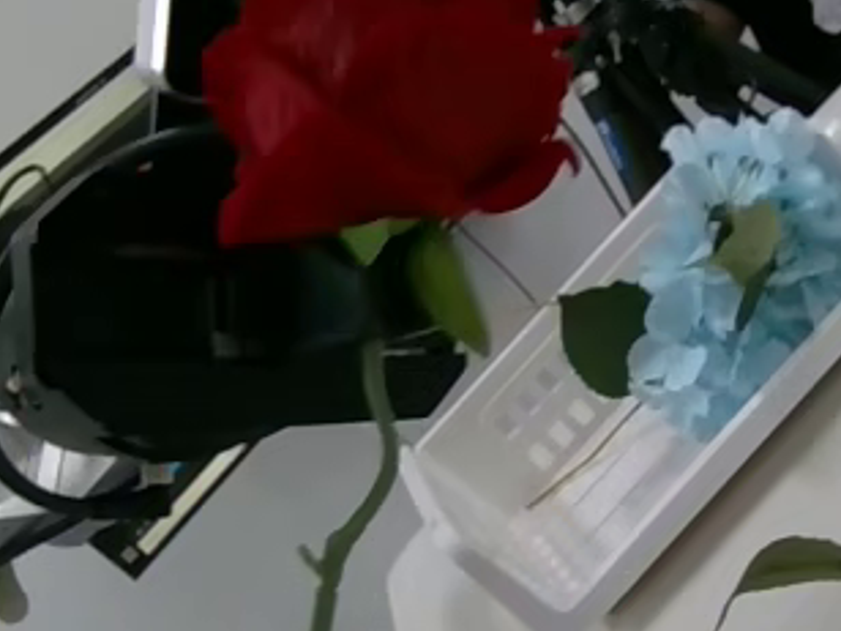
the big leaf located at (596, 337) width, estimated - 5.0 cm
distance from camera to the big leaf located at (596, 337) - 73.2 cm
the big leaf located at (596, 337) length estimate - 7.6 cm
